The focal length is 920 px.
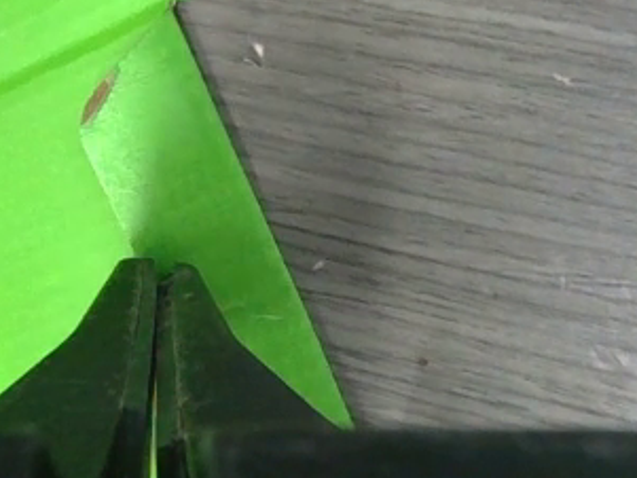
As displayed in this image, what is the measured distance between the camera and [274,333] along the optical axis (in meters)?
0.150

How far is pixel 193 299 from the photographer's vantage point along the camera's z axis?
0.123 meters

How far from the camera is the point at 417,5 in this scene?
0.135 m

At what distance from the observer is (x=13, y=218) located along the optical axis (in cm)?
15.2

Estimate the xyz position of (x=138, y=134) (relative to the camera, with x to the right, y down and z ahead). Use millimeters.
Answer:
(-29, -17, 144)

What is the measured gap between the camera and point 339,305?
14.9 centimetres

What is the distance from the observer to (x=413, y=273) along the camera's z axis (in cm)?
14.6

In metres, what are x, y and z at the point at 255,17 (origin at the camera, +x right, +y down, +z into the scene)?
(-0.010, -0.034, 0.139)

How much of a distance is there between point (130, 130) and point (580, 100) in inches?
2.65

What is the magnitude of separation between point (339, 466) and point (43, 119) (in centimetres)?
12.3

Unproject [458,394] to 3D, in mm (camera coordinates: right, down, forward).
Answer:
(21, 24, 150)

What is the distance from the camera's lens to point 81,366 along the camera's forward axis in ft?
0.318

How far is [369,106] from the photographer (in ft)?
0.459

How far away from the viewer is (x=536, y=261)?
0.143 meters

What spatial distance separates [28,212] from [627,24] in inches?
3.81

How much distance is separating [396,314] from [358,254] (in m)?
0.011

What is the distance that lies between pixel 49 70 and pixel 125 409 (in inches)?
2.99

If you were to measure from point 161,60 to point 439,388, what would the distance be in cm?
6.7
